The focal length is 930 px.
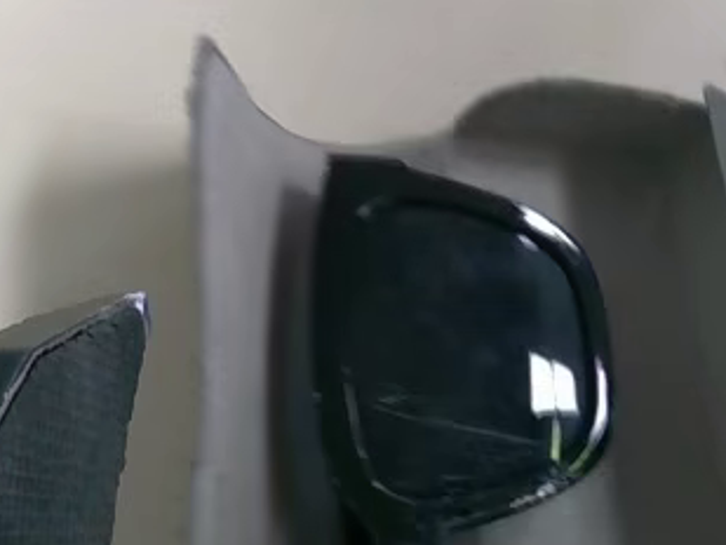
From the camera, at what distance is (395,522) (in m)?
0.118

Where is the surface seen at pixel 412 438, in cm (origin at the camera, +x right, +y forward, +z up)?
(0.7, 12.3, -2.2)

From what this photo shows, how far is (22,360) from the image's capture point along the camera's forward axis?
74mm

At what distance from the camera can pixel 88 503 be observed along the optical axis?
85 mm

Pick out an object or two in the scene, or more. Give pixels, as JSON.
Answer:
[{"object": "glasses", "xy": [461, 377]}]

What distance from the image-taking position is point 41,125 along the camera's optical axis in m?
0.157

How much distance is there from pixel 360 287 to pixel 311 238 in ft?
0.044

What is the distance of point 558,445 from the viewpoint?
12.9 centimetres

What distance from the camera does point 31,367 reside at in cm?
7.5

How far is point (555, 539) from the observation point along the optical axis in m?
0.151

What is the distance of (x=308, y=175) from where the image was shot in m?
0.143

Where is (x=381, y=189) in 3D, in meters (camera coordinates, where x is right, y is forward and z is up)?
(0.003, 0.136, 0.012)

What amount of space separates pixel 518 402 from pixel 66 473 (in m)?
0.068
